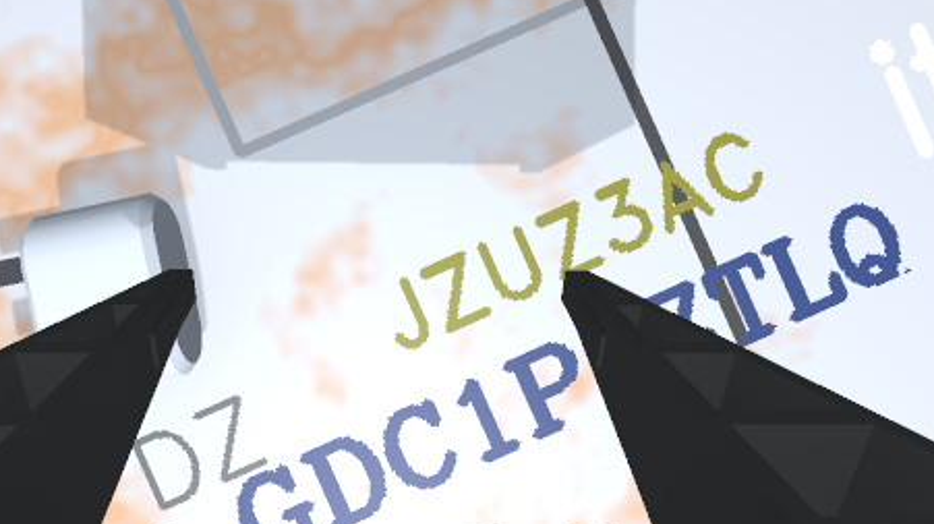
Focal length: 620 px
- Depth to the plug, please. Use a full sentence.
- Relative to the camera, the plug sits at a depth of 0.142 m.
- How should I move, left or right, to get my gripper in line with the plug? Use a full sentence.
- In the photo, the plug is found to the left of the gripper.
